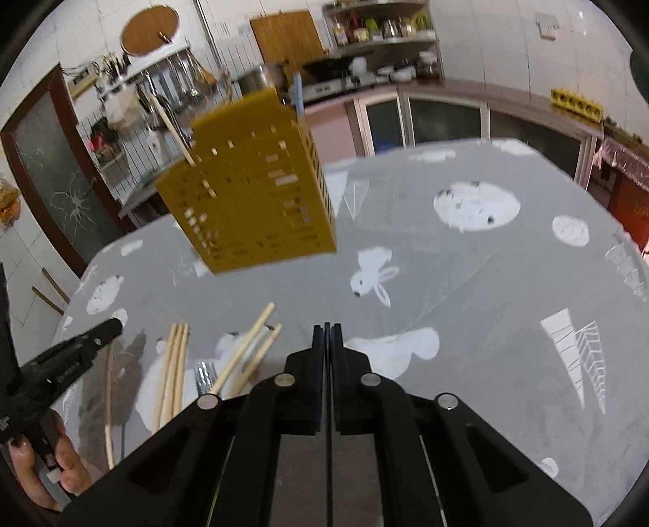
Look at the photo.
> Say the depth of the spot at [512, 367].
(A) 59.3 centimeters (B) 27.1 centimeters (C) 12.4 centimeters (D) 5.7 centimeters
C
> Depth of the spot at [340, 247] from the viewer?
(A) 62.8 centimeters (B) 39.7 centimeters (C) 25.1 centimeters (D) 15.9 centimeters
C
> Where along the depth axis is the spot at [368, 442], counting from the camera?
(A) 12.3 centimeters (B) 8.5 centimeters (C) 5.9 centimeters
A
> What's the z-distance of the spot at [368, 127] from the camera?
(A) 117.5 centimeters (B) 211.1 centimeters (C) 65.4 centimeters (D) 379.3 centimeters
A
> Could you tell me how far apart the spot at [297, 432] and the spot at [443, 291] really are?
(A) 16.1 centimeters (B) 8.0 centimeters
A
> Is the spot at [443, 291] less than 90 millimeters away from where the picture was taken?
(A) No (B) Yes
A
